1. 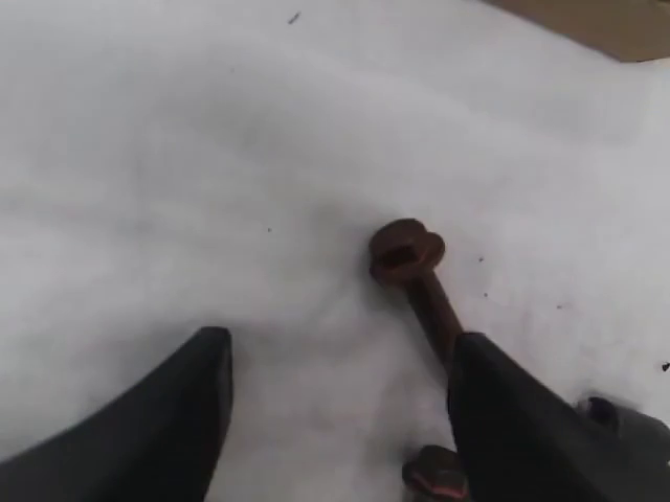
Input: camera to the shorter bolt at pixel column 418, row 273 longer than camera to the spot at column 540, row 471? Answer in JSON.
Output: {"result": true}
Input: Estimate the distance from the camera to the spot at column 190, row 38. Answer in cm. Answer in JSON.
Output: {"result_cm": 12.0}
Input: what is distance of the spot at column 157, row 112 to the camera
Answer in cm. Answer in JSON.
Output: {"result_cm": 11.8}
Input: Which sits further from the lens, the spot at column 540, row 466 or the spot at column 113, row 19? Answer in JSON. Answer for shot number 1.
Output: {"result": "spot at column 113, row 19"}
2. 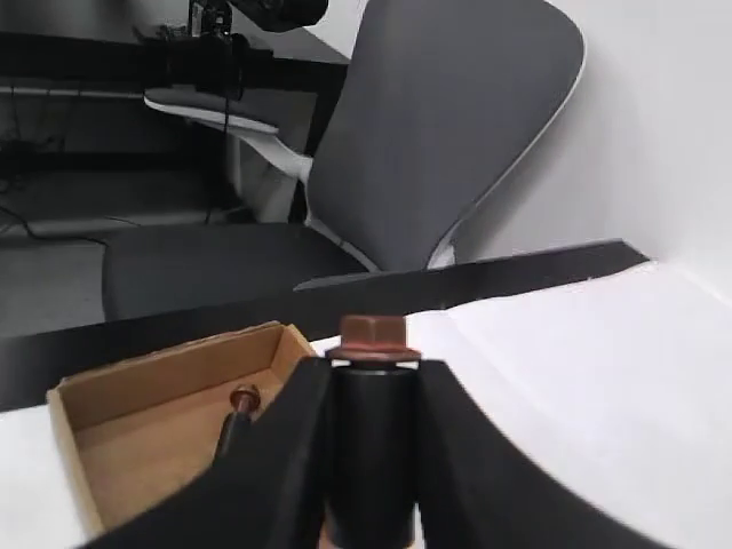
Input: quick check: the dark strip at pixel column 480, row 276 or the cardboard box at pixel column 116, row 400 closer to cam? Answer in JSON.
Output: {"result": "cardboard box"}
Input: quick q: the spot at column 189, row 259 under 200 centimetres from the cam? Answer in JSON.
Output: {"result": true}
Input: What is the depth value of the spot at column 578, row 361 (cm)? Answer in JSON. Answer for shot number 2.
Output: {"result_cm": 52.5}
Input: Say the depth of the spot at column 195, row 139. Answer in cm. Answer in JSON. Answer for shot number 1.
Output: {"result_cm": 12.2}
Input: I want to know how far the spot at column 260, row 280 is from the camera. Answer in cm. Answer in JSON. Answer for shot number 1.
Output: {"result_cm": 13.1}
